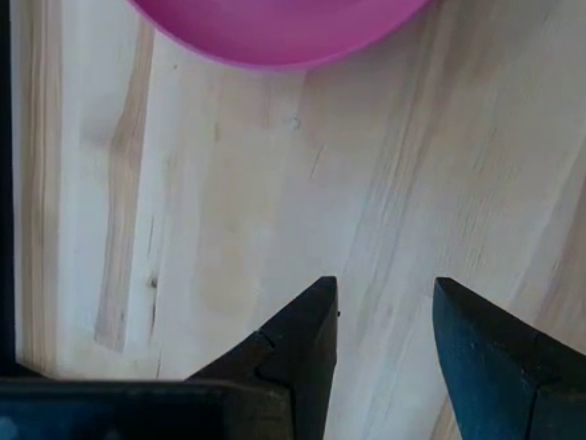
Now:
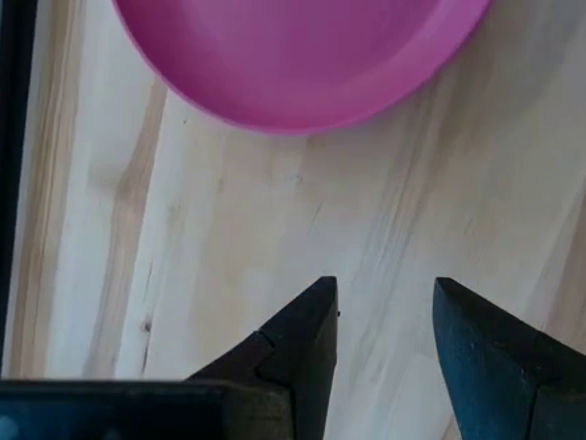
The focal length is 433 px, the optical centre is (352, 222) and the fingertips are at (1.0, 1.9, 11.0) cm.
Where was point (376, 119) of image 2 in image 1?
[376, 51]
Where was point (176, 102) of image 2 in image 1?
[164, 43]
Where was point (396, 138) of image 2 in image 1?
[397, 75]
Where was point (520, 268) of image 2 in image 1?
[530, 207]
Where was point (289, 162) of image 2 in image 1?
[286, 102]
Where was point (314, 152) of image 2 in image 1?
[312, 92]
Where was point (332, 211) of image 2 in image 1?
[332, 158]
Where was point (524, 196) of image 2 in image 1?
[534, 130]
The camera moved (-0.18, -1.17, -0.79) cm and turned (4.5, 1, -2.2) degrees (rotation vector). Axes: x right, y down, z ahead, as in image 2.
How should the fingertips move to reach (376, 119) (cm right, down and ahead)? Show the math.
In image 1: (376, 51)
Lens distortion: small
With the camera's turn undone = (376, 51) rotated by (-4.5, -1, 2.2) degrees = (374, 90)
Parallax in y = 90 - 119 = -29 px
Pixels from centre = 90 - 222 = -132 px
Depth = (focal length * move down - pixels from centre * move ahead) / parallax = (433 * (-1.17) - (-132) * (-0.79)) / (-29) = (-506.61 - 104.28) / (-29) = -610.89 / (-29) = 21.1 cm
Right of the camera = (x - centre x) * depth / focal length = (376 - 352) * 21.1 / 433 = 1.2 cm
Down from the camera = (y - centre y) * depth / focal length = (119 - 222) * 21.1 / 433 = -5.0 cm
Offset = (right, down, depth) - fingertips = (1.2, -5.0, 21.1) - (1.0, 1.9, 11.0) = (0.2, -6.9, 10.1) cm
Between the fingers? no
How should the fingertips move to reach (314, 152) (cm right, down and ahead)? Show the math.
In image 1: (312, 92)
Lens distortion: small
With the camera's turn undone = (312, 92) rotated by (-4.5, -1, 2.2) degrees = (310, 127)
Parallax in y = 127 - 152 = -25 px
Pixels from centre = 127 - 222 = -95 px
Depth = (focal length * move down - pixels from centre * move ahead) / parallax = (433 * (-1.17) - (-95) * (-0.79)) / (-25) = (-506.61 - 75.05) / (-25) = -581.66 / (-25) = 23.3 cm
Right of the camera = (x - centre x) * depth / focal length = (314 - 352) * 23.3 / 433 = -2.0 cm
Down from the camera = (y - centre y) * depth / focal length = (152 - 222) * 23.3 / 433 = -3.8 cm
Offset = (right, down, depth) - fingertips = (-2.0, -3.8, 23.3) - (1.0, 1.9, 11.0) = (-3.0, -5.7, 12.3) cm
Between the fingers? no
